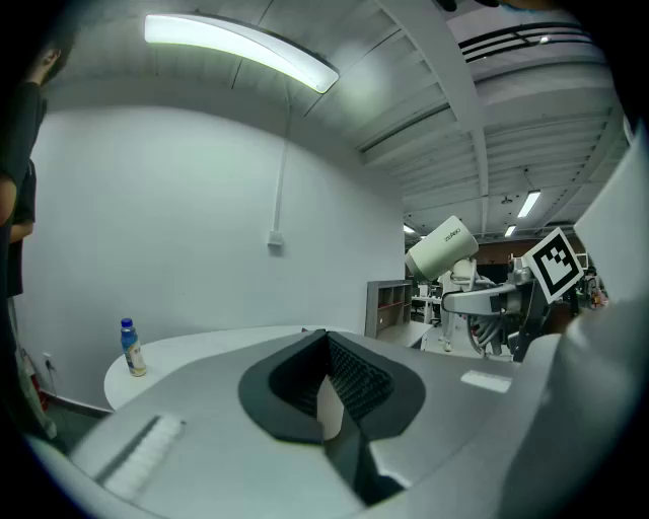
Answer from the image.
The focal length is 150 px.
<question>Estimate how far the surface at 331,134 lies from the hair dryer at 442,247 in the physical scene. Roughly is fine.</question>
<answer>Best guess: 184 centimetres.</answer>
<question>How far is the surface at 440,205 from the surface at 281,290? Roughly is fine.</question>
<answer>I'd say 381 centimetres.</answer>
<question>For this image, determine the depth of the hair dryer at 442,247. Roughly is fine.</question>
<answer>20 centimetres, roughly.</answer>
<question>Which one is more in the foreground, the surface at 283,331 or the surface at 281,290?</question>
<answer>The surface at 283,331 is closer.</answer>
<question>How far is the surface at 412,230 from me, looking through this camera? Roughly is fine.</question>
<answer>Around 371 centimetres.</answer>
